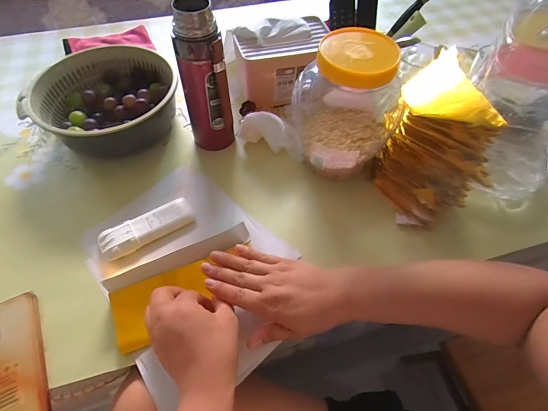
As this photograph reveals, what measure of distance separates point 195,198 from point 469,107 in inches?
14.82

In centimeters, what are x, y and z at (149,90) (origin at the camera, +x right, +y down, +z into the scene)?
(-22.3, -20.6, 59.1)

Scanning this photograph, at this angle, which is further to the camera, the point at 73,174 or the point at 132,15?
the point at 132,15

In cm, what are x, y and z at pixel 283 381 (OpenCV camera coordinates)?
(2.9, 55.7, 103.9)

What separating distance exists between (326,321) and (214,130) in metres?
0.33

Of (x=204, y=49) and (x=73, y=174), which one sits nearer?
(x=204, y=49)

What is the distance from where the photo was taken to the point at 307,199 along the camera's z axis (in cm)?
49.2

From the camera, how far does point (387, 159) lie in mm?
490

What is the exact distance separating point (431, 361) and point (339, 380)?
0.37 meters

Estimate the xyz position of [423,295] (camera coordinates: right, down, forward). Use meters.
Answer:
(0.155, 0.094, 0.339)

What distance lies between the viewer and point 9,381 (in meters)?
0.34

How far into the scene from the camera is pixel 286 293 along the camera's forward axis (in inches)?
14.02

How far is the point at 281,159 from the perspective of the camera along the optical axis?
527 millimetres

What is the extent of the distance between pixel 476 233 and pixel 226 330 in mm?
378

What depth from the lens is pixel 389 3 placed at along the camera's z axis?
869mm

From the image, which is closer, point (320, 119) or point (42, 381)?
point (42, 381)

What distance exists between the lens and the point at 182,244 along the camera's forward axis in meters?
0.44

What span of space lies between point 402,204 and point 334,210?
9.8cm

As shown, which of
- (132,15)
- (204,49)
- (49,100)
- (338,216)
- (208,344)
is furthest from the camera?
(132,15)

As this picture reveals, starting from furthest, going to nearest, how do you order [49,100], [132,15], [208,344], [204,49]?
[132,15]
[49,100]
[204,49]
[208,344]

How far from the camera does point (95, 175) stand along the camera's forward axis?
527mm

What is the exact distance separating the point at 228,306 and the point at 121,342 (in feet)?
0.41

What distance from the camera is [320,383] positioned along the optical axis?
1031mm
